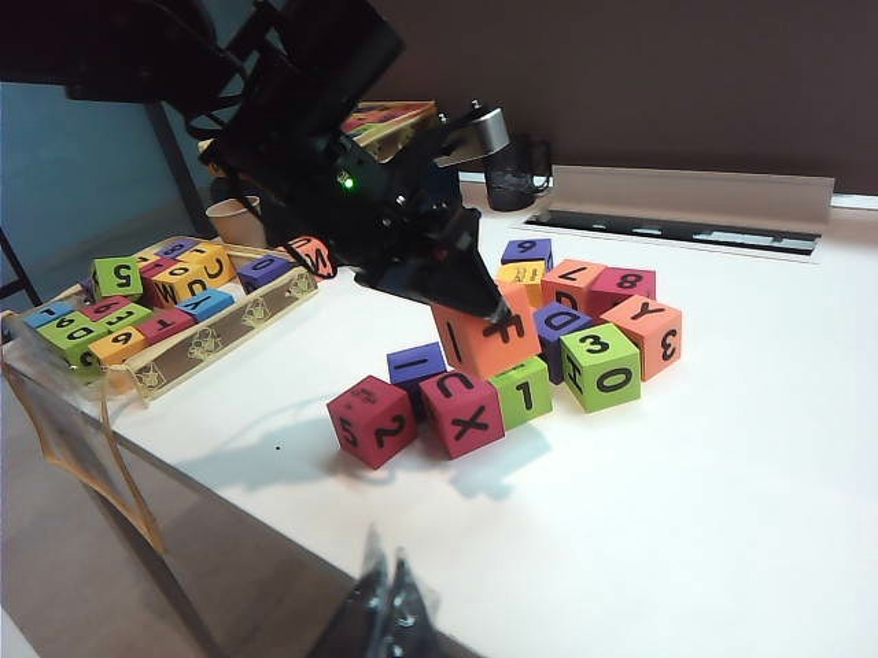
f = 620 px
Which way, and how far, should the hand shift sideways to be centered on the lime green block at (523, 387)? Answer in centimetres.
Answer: 6.5 centimetres to the right, roughly.
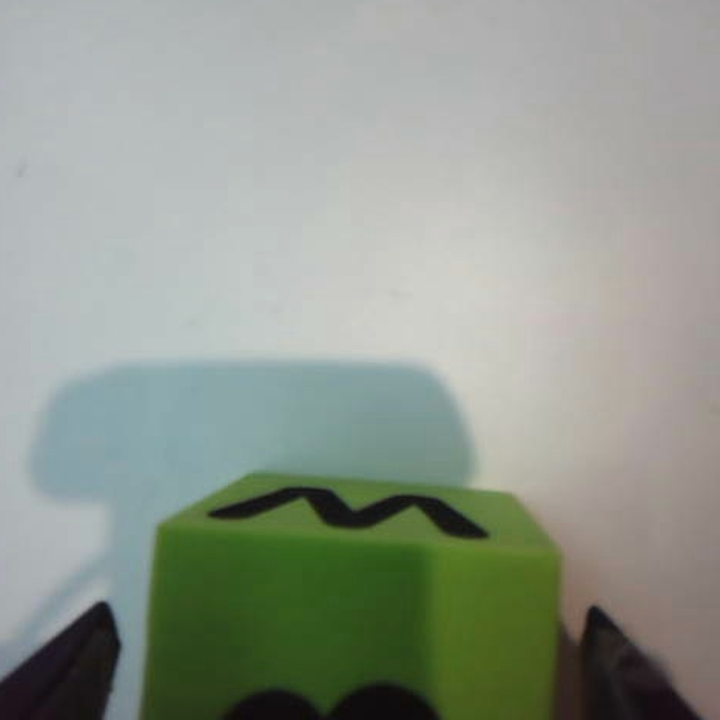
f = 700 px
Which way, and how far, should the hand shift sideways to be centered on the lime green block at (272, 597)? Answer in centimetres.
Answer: 0.8 centimetres to the left, roughly.
